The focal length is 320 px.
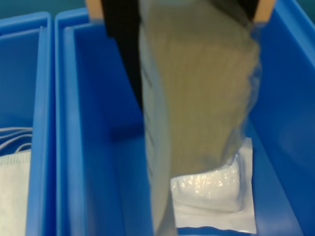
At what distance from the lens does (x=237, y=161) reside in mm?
260

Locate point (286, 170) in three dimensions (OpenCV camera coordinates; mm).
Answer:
(96, 40, 244)

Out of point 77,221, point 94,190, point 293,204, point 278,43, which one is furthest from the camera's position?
point 293,204

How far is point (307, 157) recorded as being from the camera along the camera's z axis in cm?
20.9

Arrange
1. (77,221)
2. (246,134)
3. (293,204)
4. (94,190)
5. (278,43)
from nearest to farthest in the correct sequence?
(77,221)
(94,190)
(278,43)
(293,204)
(246,134)

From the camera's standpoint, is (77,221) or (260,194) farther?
(260,194)

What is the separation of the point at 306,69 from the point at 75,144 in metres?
0.134

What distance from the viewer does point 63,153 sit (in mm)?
157

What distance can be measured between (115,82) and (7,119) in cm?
9.7

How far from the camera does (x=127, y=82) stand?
258mm

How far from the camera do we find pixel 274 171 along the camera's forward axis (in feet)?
0.865

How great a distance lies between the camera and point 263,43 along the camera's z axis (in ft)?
0.774

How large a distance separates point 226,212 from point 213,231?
0.017m

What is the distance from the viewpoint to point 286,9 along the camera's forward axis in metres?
0.203

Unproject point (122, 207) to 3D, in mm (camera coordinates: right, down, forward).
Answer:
(-28, 71, 258)

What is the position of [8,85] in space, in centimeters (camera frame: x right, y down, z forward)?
(-11.1, -2.5, 24.7)

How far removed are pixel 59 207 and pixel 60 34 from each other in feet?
0.391

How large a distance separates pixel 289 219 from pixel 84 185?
16.4 centimetres

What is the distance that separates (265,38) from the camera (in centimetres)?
23.0

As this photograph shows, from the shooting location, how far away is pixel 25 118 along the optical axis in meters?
0.277

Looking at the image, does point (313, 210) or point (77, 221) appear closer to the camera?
point (77, 221)

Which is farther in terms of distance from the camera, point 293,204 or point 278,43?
point 293,204

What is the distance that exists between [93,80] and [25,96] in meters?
0.057
